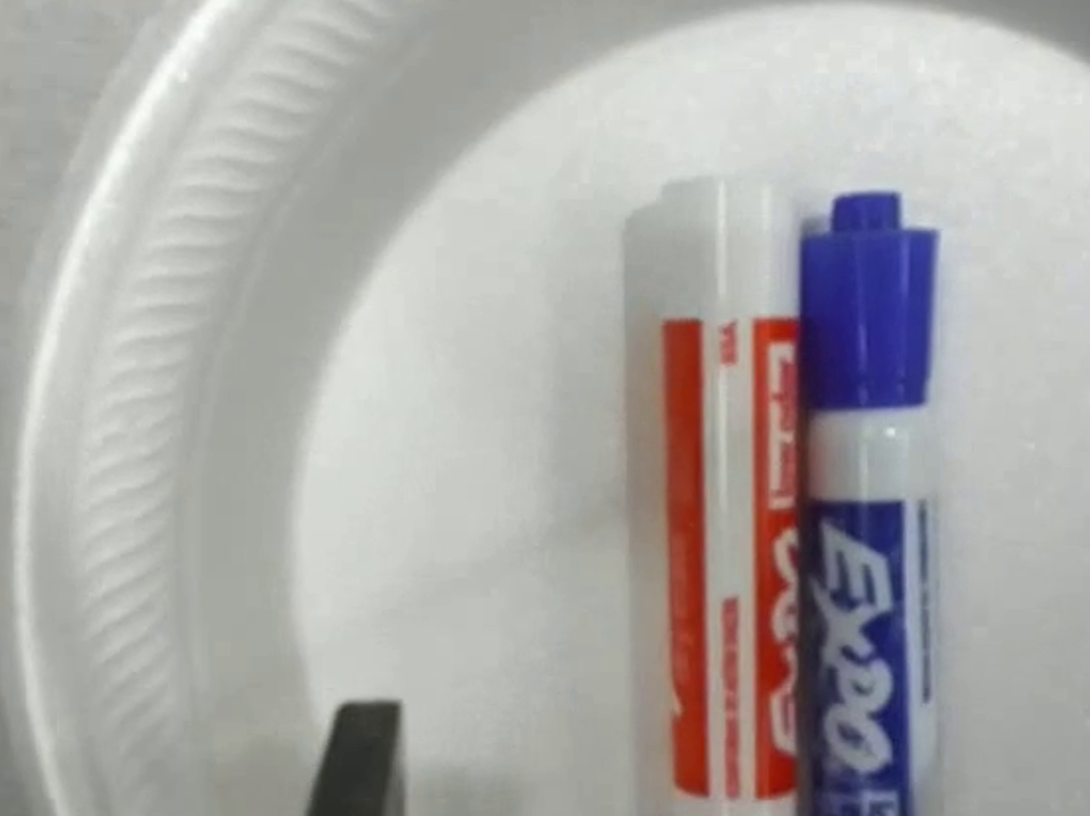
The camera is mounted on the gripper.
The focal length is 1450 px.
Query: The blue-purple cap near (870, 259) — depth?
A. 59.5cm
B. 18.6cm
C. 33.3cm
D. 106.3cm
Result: B. 18.6cm
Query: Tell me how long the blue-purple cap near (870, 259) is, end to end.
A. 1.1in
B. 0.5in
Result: A. 1.1in
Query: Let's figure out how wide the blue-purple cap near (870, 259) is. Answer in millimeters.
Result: 17mm
